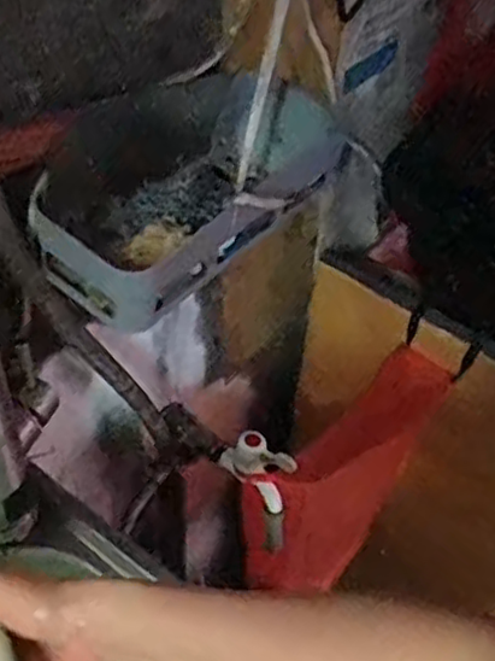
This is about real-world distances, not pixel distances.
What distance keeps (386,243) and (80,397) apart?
400 millimetres

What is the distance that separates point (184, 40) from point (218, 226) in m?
0.131

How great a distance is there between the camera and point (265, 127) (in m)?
0.616

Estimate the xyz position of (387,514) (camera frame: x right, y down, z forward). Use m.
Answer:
(0.159, 0.210, 0.925)

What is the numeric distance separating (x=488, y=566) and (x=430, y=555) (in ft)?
0.203

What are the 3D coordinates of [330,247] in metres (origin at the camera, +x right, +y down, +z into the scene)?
(0.093, -0.093, 0.912)

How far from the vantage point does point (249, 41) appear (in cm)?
59.1

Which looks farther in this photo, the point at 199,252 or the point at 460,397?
the point at 460,397

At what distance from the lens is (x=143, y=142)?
0.574m

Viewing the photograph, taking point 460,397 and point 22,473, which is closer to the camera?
point 22,473

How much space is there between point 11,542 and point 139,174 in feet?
0.955

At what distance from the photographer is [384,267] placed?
3.045ft

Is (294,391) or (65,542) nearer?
(65,542)

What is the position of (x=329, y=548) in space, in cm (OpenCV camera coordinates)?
(9.7, 25.8, 95.2)

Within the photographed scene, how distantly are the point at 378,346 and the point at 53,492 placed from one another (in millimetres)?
393

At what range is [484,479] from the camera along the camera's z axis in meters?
0.852

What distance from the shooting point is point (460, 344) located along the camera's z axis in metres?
0.810

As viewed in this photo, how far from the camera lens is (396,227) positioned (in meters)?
0.893

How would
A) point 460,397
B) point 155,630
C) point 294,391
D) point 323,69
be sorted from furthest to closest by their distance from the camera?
point 294,391 > point 460,397 > point 323,69 > point 155,630

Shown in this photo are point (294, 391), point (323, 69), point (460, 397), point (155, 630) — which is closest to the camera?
point (155, 630)

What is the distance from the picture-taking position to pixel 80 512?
0.625 metres

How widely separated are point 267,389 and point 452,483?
8.96 inches

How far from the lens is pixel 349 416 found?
912 millimetres
